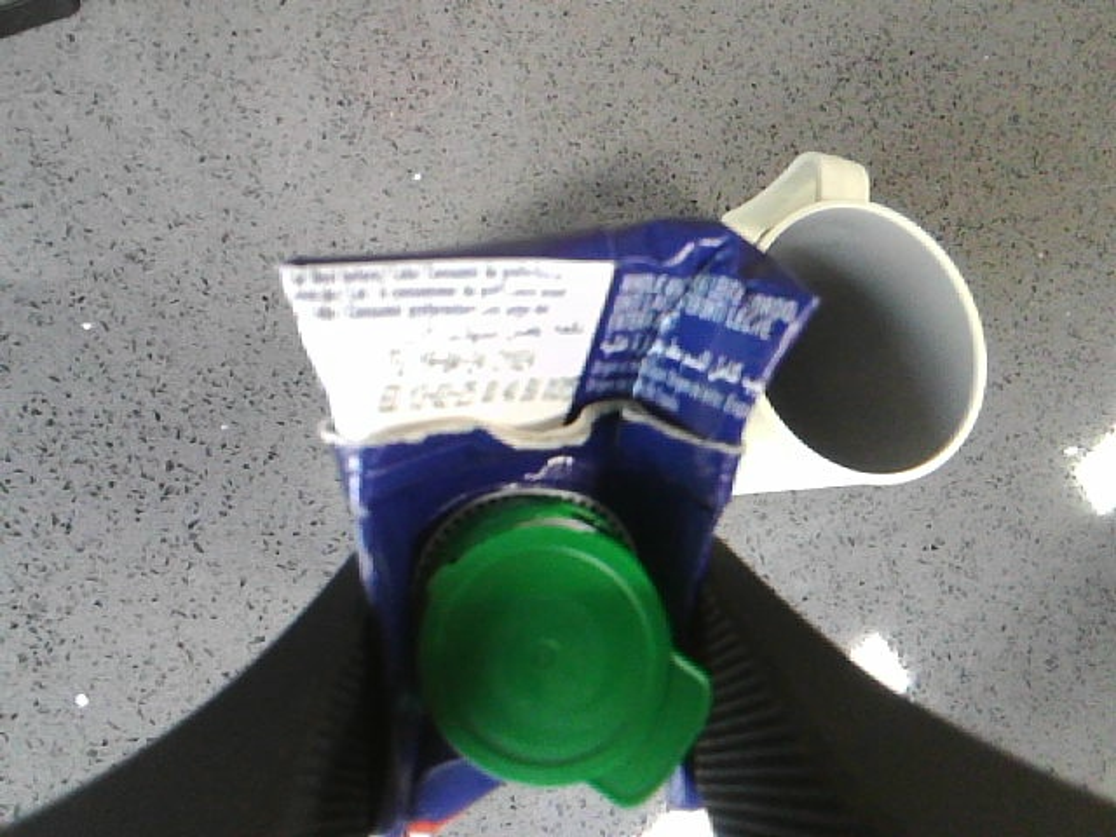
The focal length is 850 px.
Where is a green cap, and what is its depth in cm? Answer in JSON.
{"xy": [555, 680], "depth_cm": 8.8}
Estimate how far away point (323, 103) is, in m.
0.33
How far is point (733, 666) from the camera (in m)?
0.09
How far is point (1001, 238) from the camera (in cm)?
39.1
